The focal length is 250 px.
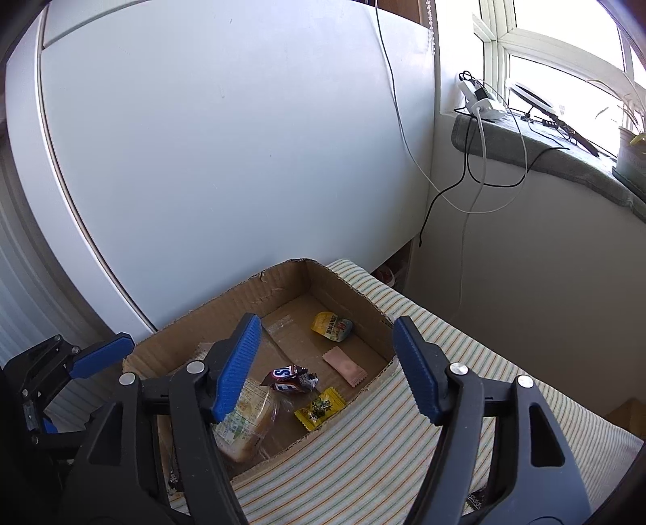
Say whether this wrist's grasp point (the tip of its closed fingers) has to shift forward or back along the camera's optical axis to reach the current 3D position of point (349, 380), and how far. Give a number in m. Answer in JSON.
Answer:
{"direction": "forward", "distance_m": 0.099}

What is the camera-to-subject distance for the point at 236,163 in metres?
0.233

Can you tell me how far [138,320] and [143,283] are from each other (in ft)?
0.153

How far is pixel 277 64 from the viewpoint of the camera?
20.4 centimetres

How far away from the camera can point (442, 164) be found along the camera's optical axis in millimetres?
491

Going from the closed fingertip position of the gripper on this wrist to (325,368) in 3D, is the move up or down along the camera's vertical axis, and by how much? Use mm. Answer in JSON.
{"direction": "down", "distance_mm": 83}

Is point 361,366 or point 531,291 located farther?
point 531,291

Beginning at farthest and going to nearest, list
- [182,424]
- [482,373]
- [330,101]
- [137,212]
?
[330,101]
[482,373]
[137,212]
[182,424]

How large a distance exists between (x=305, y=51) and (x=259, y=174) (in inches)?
6.24

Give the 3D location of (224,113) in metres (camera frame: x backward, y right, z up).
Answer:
(-0.198, -0.096, 0.137)

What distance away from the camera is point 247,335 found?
0.099 m

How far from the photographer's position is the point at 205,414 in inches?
2.27

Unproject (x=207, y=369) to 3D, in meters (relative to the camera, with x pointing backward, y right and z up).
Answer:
(-0.073, -0.040, -0.040)

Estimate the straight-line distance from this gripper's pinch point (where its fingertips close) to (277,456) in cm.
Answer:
11.5

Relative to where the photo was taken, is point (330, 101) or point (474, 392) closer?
point (474, 392)

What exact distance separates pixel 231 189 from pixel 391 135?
0.287 meters

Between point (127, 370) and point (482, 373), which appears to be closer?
point (127, 370)

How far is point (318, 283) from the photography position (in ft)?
1.007

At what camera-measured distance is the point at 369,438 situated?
18.3 centimetres

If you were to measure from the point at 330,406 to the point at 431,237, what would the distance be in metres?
0.498

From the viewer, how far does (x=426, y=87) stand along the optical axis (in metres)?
0.388

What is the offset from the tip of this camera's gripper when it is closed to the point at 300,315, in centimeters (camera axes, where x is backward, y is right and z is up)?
(-17.2, -3.1, -3.7)

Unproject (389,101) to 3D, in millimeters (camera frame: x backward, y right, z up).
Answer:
(-340, 106, 250)

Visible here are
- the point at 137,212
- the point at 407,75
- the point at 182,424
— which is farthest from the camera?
the point at 407,75

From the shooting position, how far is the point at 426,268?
642 mm

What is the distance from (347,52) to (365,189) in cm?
22.1

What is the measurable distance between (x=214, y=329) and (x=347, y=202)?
26.3 centimetres
